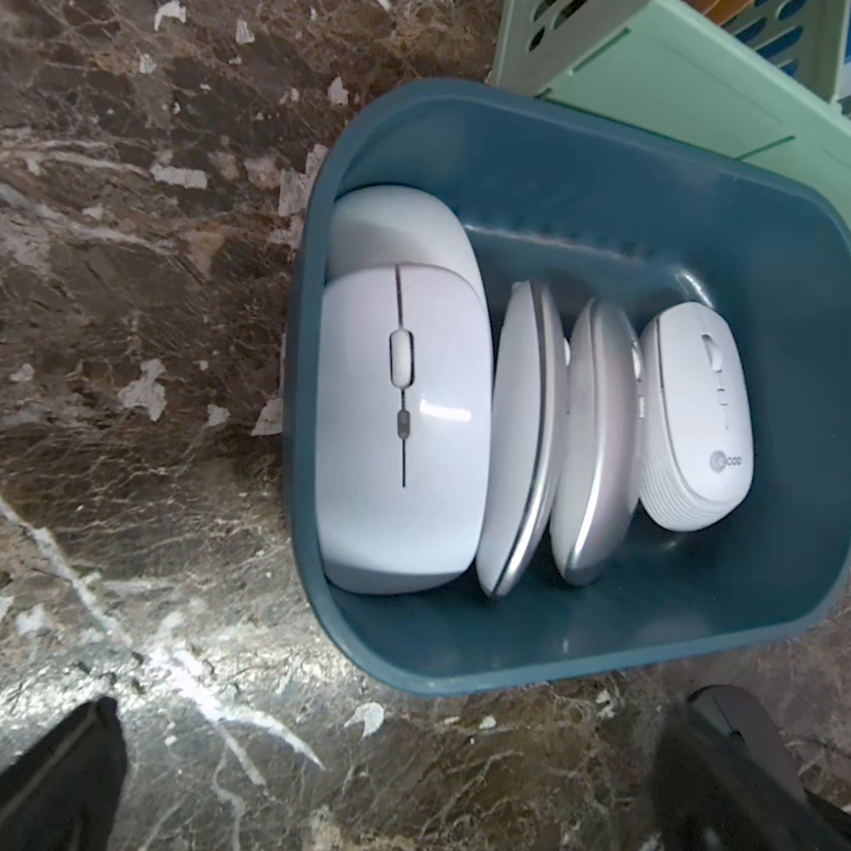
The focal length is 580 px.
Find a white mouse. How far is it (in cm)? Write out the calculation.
Position in the image: (405, 363)
Opposite edges: (398, 593), (407, 264)
Size in the image = sqrt((407 - 398)^2 + (593 - 264)^2) = 329 px
True size: about 10.4 cm
Distance = focal length * true size / size in the image = 580 * 10.4 / 329 = 18.3 cm
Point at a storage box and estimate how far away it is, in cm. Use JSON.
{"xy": [600, 209], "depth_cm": 23.3}
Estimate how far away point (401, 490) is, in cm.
17.8
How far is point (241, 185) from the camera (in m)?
0.205
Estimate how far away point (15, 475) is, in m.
0.179
